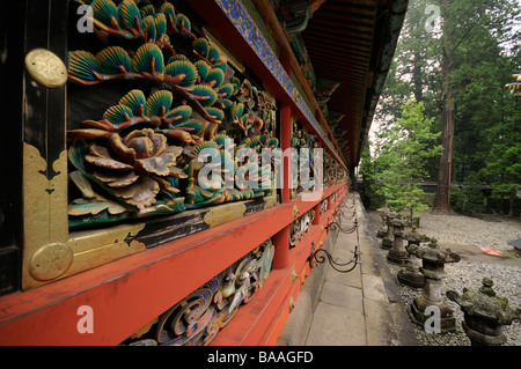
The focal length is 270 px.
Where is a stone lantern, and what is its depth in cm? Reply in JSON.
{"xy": [433, 286], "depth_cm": 327.6}
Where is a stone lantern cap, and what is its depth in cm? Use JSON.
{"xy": [434, 252], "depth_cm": 322.7}
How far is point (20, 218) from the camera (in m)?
0.810
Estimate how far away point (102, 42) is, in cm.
94.4
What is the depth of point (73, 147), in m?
0.898
